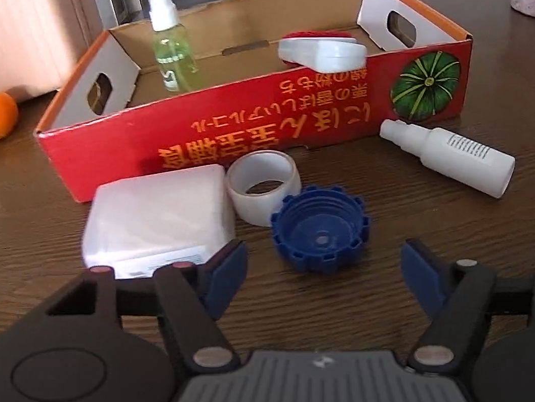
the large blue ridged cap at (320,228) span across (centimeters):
5
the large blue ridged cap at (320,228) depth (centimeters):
21
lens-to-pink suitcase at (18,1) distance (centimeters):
32
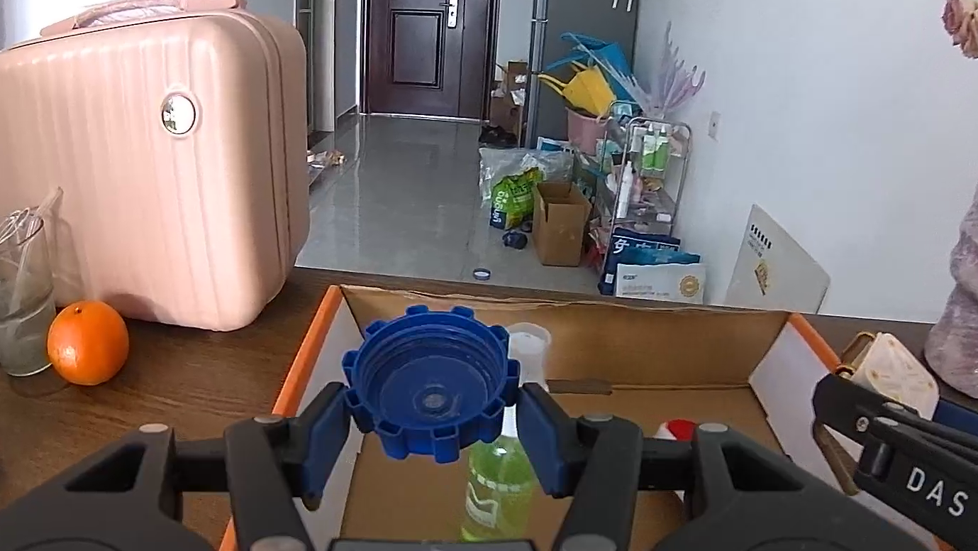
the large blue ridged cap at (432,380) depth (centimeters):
16
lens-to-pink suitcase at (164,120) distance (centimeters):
30
